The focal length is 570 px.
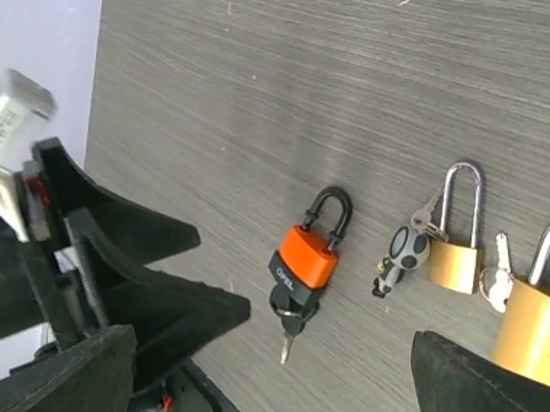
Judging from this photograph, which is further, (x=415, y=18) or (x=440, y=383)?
(x=415, y=18)

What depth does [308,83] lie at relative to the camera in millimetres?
416

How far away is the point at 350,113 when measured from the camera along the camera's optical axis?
39.2 cm

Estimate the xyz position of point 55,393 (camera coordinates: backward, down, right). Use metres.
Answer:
(-0.094, 0.030, -0.035)

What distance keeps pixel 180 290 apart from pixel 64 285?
0.179 feet

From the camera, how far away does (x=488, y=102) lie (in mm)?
313

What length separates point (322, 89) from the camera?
1.330 feet

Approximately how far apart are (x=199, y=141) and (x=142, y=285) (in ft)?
0.959

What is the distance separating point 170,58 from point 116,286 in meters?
0.338

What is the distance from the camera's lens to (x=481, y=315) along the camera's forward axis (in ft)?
1.165

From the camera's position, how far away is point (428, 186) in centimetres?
35.9

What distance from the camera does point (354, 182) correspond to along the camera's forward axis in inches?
15.97

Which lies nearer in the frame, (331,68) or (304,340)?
(331,68)

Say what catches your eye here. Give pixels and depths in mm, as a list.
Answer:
- orange padlock [308,254]: 434 mm

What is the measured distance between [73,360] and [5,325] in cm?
20.4

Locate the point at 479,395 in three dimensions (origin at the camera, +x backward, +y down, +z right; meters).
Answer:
(-0.094, 0.031, 0.033)

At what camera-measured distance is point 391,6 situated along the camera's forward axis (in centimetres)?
34.4

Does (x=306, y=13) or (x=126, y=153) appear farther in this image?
(x=126, y=153)
